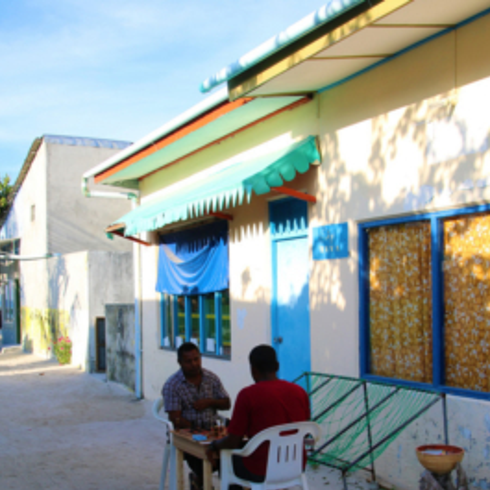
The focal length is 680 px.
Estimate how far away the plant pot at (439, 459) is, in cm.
483.6
